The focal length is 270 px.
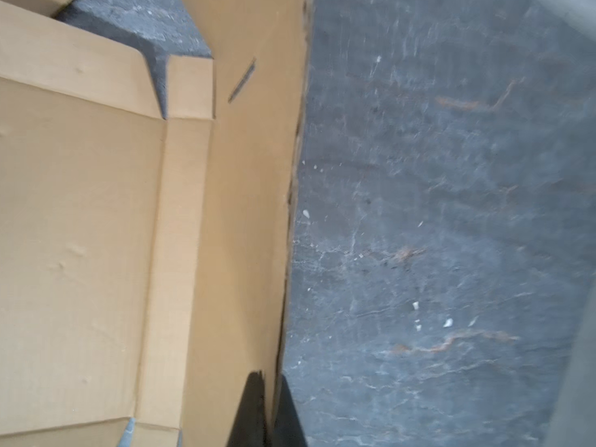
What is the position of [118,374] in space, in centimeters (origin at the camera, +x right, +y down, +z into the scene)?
(-16.0, 12.6, 22.2)

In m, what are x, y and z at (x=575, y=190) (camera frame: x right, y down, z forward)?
(0.346, -0.038, 0.386)

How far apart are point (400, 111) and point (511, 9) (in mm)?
188

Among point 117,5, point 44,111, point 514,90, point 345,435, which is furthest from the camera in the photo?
point 514,90

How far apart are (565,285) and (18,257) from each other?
0.592 m

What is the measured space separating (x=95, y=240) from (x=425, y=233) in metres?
0.336

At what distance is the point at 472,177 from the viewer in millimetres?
345

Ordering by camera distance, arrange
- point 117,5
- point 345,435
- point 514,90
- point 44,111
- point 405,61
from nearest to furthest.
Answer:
point 44,111
point 117,5
point 345,435
point 405,61
point 514,90

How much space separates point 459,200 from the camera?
34.0 centimetres

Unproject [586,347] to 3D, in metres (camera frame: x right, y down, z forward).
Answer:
(0.369, 0.151, 0.392)

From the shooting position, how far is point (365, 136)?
1.009 ft

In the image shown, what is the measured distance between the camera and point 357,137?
1.002 ft

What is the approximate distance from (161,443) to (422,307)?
0.971 ft

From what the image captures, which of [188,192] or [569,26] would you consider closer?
[188,192]

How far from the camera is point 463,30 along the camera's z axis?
34.2cm

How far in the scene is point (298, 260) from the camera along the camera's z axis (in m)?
0.285

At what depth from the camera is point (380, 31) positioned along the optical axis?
314mm

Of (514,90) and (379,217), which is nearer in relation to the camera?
(379,217)

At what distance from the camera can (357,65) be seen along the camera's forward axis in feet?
1.003

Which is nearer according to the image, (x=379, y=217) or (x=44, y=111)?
(x=44, y=111)

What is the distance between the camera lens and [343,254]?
11.81 inches

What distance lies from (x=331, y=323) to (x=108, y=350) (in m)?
0.215

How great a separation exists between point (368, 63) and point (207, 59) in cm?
17.1
